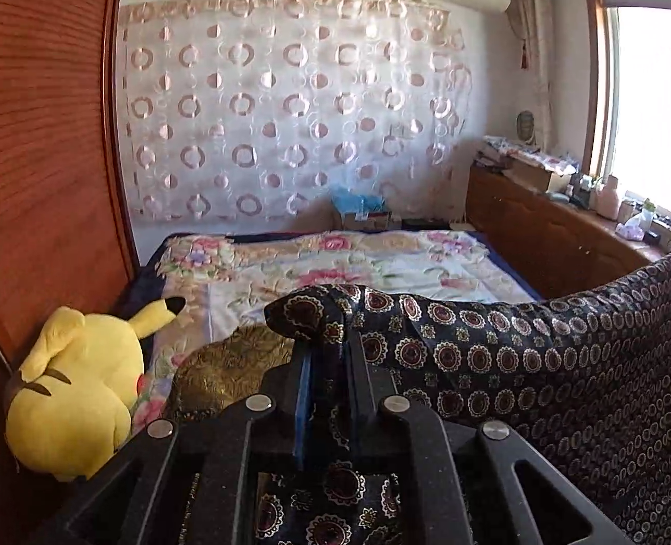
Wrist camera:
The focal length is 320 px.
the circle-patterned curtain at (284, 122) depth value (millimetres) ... 1769
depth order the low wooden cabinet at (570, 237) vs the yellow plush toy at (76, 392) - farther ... low wooden cabinet
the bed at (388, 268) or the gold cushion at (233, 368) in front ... gold cushion
